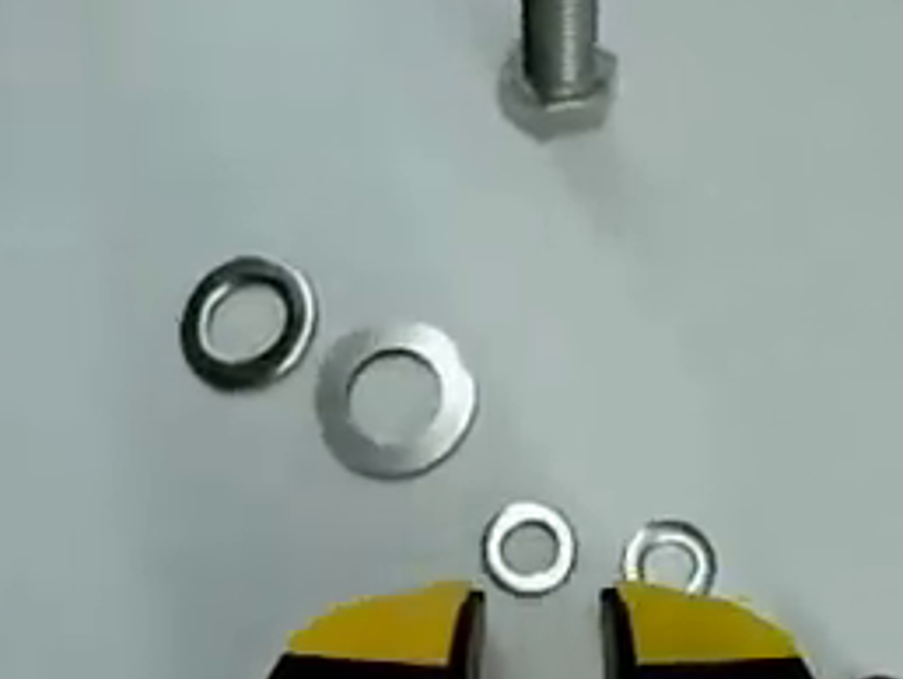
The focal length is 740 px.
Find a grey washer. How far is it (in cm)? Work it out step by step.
Location: (523, 512)
Endpoints: (484, 549), (575, 549)
Apparent span = 575 - 484 = 91 px
Real span ≈ 1.8 cm
Depth = focal length × real span / apparent span = 740 × 1.8 / 91 = 14.6 cm
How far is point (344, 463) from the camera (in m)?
0.153
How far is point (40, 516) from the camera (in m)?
0.149
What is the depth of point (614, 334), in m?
0.167
